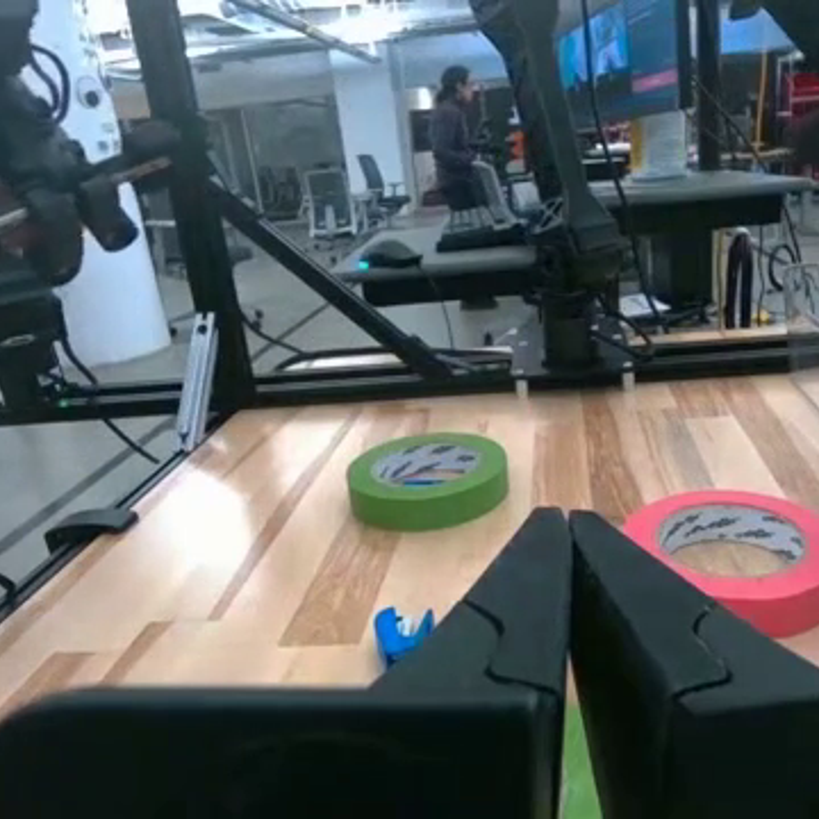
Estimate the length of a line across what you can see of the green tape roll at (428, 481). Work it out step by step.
Real size ≈ 11.0 cm
Edge pixels: (351, 490), (505, 474)
Size in pixels = √((505 - 351)² + (490 - 474)²) = 155 px
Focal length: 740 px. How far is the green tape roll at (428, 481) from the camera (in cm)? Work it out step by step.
Depth = focal length · real size / size in pixels = 740 · 11.0 / 155 = 52.5 cm
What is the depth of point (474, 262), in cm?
115.1
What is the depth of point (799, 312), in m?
0.717
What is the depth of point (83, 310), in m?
3.688
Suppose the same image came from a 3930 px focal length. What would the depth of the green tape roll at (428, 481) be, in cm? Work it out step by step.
Depth = focal length · real size / size in pixels = 3930 · 11.0 / 155 = 278.9 cm
